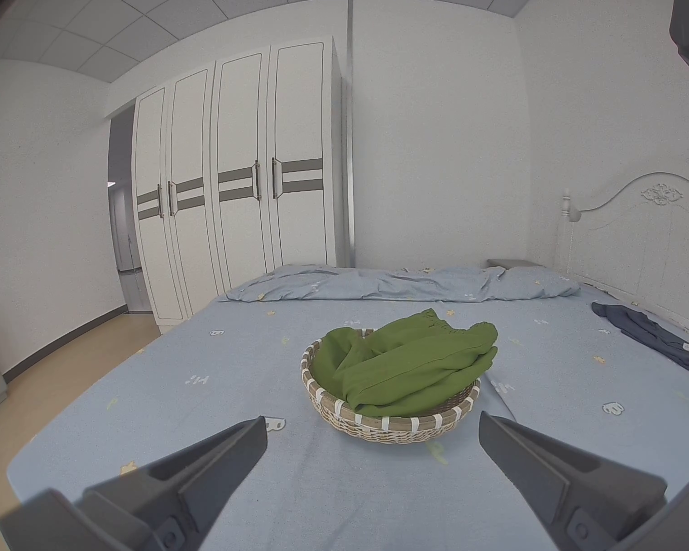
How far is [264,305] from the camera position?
2.930 ft

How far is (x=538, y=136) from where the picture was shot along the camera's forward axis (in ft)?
4.56

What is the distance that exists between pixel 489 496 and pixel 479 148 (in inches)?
85.46

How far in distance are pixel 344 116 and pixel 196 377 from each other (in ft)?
6.35

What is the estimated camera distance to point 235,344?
0.59m

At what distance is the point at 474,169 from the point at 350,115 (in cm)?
106.9

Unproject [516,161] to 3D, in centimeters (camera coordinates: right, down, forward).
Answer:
(141.8, -102.4, 159.3)

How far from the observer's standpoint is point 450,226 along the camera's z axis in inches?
70.34

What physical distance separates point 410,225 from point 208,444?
1.91 meters

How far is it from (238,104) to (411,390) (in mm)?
1772

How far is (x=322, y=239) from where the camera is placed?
1414 mm

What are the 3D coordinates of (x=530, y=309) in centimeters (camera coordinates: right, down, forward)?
(67.5, 10.8, 69.0)

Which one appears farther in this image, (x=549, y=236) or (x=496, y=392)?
(x=549, y=236)

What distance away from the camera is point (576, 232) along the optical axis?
105.8 centimetres

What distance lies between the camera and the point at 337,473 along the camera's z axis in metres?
0.23

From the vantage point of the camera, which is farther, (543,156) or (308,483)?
(543,156)

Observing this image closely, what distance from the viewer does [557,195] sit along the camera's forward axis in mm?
1248

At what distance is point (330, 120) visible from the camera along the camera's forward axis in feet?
4.12

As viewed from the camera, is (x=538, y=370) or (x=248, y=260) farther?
(x=248, y=260)

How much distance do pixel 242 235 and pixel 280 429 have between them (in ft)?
4.49

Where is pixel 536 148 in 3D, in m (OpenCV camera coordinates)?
(1.540, -1.120, 1.447)

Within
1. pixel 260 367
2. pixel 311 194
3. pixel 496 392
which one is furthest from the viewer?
pixel 311 194

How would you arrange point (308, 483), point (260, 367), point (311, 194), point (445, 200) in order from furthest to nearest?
point (445, 200)
point (311, 194)
point (260, 367)
point (308, 483)
